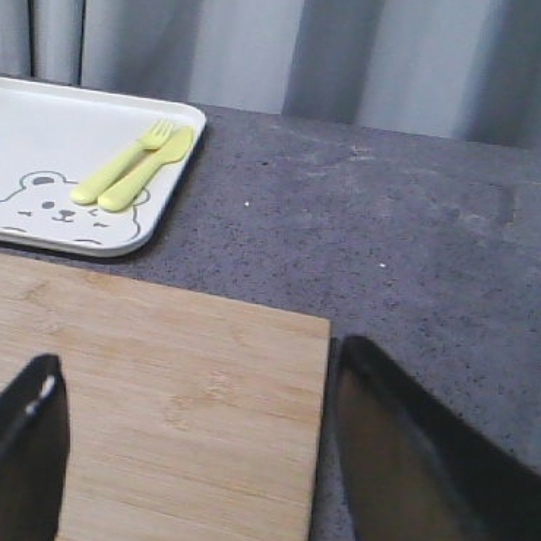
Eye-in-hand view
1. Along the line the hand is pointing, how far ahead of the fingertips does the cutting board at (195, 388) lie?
Roughly 21.0 cm.
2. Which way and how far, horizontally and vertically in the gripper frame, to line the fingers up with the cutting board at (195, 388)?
Left 0.3 cm, down 14.4 cm.
